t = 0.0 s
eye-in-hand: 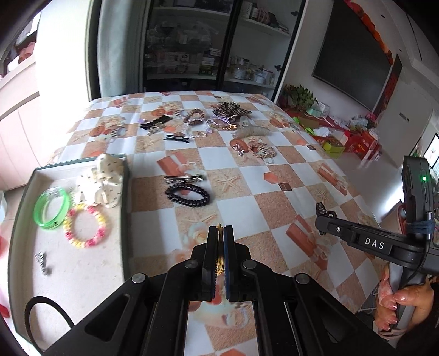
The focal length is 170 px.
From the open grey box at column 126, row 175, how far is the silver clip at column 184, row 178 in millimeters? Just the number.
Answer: 94
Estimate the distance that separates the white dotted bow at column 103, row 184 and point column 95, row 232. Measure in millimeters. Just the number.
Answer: 65
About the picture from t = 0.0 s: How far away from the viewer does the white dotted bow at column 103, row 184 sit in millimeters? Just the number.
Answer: 185
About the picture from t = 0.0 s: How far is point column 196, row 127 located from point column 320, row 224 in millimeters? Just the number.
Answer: 332
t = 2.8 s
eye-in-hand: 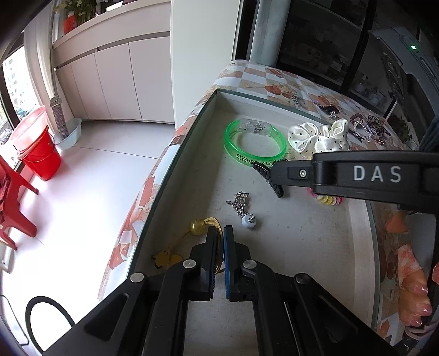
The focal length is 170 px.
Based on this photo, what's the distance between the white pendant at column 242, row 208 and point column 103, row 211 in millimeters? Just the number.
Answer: 852
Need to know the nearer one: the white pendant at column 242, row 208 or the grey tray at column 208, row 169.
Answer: white pendant
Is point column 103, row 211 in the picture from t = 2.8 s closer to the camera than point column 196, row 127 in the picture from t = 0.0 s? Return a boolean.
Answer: false
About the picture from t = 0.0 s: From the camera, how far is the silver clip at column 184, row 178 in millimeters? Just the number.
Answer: 269
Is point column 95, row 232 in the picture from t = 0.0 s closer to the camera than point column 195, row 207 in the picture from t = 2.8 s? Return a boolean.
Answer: false
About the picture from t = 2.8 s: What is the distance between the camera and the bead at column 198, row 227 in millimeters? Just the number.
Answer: 133
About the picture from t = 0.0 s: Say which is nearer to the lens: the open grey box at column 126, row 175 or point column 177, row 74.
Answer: open grey box at column 126, row 175
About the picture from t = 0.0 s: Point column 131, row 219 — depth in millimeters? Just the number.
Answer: 205
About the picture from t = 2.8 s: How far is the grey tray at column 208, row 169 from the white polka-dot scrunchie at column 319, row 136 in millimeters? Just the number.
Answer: 147
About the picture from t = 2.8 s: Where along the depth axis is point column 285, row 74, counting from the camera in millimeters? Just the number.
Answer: 457
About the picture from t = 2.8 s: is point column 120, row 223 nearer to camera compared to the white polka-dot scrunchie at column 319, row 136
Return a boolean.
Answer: false
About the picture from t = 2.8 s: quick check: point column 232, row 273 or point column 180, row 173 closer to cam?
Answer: point column 232, row 273
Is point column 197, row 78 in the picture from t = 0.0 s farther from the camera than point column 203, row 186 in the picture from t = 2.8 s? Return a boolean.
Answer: true
